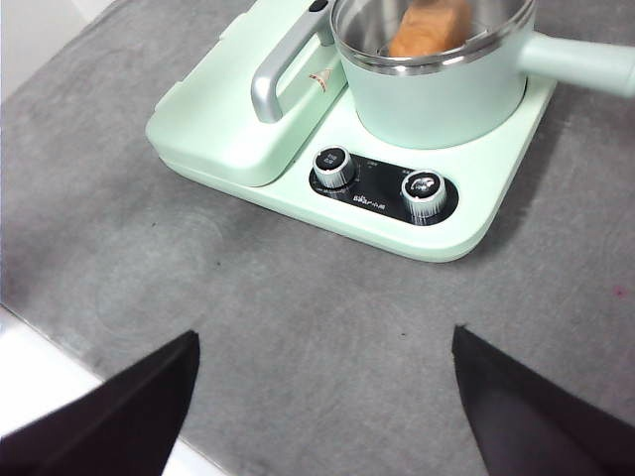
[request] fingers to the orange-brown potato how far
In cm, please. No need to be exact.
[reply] 30
